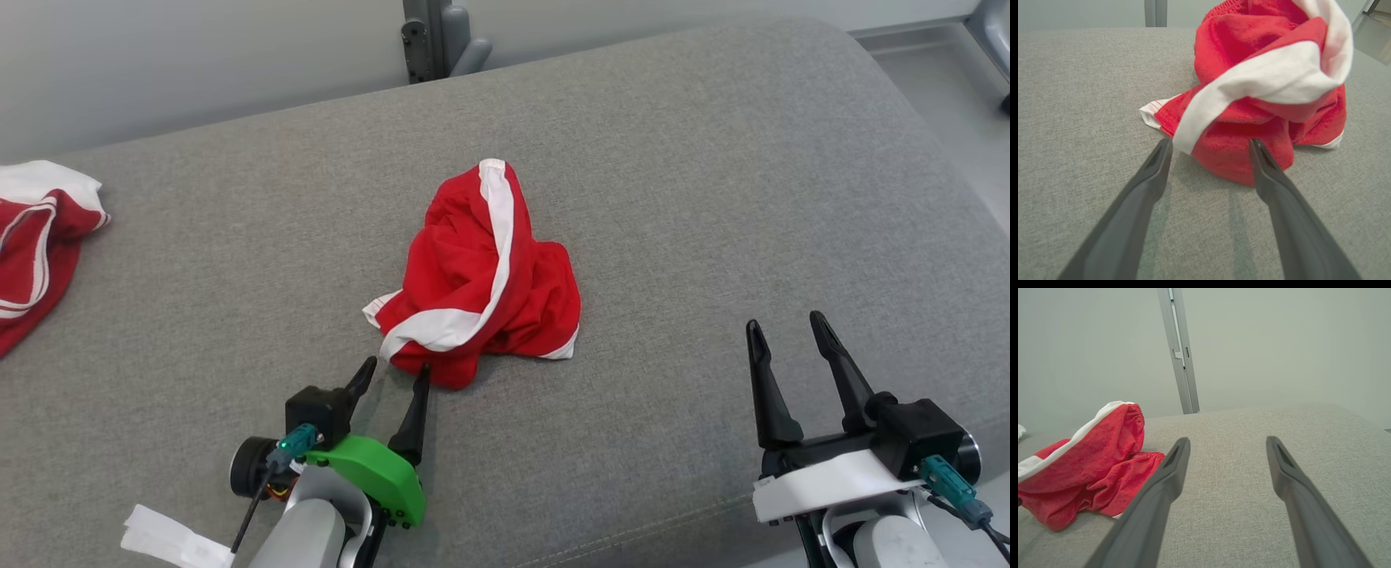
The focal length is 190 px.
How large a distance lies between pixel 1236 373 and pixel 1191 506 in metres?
0.551

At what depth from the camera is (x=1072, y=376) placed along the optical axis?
715 mm

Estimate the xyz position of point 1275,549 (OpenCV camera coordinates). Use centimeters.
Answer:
(7.2, 12.3, 18.6)

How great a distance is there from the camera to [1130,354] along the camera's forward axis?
0.677 metres

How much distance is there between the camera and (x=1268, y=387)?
69.9 cm

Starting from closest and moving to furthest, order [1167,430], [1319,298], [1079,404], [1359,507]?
1. [1359,507]
2. [1167,430]
3. [1319,298]
4. [1079,404]

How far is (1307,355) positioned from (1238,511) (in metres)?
0.637

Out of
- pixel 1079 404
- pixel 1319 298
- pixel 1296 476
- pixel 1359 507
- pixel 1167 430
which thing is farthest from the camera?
pixel 1079 404

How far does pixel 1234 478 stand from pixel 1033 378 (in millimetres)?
843

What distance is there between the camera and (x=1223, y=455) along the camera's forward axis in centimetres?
31.2

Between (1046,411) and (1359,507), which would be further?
(1046,411)

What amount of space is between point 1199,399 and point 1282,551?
1.981ft

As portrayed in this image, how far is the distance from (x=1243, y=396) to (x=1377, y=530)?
58.5cm

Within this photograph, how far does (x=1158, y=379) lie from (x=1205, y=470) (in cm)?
51.0

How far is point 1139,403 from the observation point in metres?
0.747

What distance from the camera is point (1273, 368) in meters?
0.670

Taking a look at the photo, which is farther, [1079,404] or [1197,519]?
[1079,404]

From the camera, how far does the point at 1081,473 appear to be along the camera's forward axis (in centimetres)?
22.4

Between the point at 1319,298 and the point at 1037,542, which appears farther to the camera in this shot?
the point at 1319,298

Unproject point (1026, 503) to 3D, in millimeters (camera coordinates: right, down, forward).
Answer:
(-194, 83, 217)

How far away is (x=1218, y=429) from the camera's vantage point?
0.393 m

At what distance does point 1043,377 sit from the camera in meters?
0.719

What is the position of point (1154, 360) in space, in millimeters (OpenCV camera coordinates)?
(-173, -237, 681)
